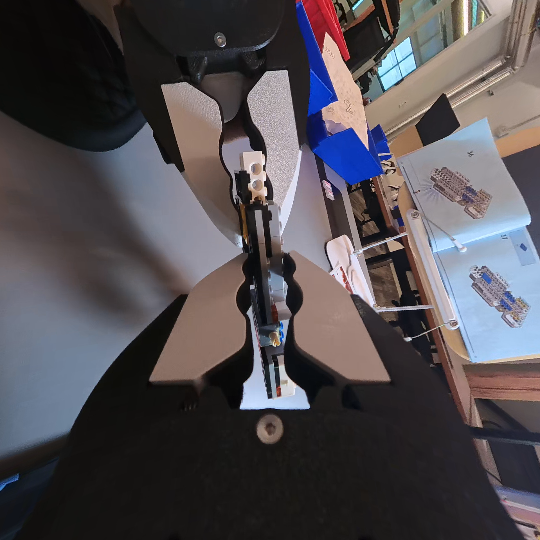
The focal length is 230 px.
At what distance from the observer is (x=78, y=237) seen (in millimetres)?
154

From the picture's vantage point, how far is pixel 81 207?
0.16 meters

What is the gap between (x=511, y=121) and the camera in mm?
3480

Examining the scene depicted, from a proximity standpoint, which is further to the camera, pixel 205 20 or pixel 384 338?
pixel 205 20

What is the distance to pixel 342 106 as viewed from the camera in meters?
0.58

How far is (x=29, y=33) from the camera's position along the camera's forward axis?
14.8 centimetres

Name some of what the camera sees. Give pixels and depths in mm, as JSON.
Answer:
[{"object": "assembly", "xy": [263, 233], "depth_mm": 111}, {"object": "open instruction booklet", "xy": [473, 233], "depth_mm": 356}]

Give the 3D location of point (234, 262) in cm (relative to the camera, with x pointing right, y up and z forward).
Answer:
(-1.8, 0.4, 11.7)

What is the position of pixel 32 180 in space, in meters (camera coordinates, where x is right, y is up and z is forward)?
(-0.150, 0.057, 0.144)

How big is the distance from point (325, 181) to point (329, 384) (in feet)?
1.87

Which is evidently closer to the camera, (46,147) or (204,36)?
(204,36)

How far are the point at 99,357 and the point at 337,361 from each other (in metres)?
0.15

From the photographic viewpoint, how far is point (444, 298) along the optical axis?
1.221 ft

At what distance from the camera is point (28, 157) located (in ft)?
0.48

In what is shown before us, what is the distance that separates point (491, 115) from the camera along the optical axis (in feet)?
12.03

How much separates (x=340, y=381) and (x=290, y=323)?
0.02 metres

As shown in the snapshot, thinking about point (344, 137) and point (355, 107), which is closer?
point (344, 137)

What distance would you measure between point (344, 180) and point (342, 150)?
0.539 feet
